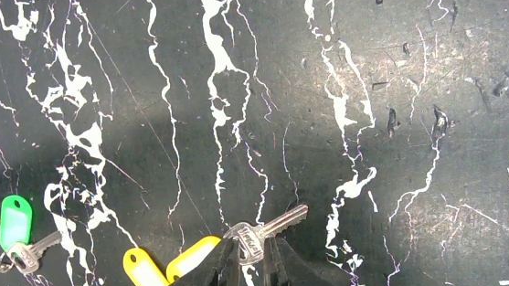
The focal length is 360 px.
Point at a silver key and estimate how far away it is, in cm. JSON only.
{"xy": [251, 237], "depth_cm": 20.4}
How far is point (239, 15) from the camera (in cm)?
18.4
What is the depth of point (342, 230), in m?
0.19
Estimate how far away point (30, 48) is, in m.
0.23
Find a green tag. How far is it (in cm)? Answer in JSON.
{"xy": [15, 207], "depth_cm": 25.1}
